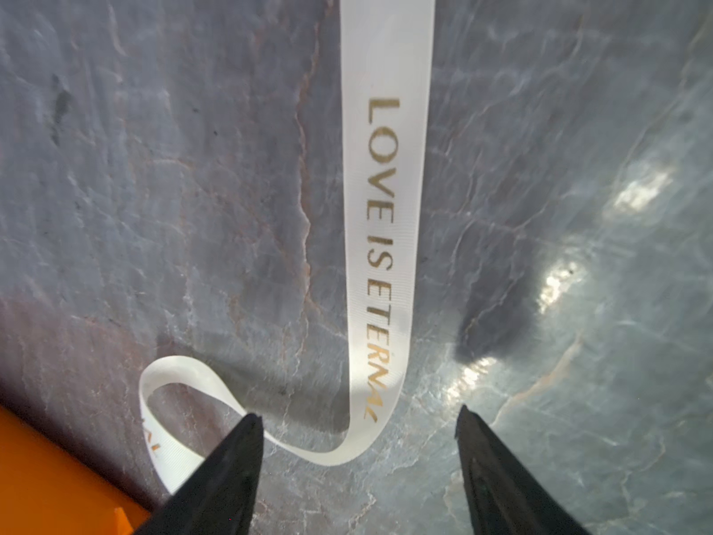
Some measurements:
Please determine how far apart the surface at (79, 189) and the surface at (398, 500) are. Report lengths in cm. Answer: Somewhere around 20.5 cm.
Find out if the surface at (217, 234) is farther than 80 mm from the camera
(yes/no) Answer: Yes.
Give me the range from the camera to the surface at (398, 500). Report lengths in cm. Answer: The camera is 14.9 cm from the surface at (398, 500).
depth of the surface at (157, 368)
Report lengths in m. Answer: Maybe 0.168 m.
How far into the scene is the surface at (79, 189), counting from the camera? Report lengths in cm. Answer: Around 14.0 cm.
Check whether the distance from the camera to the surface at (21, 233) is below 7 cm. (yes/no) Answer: No.
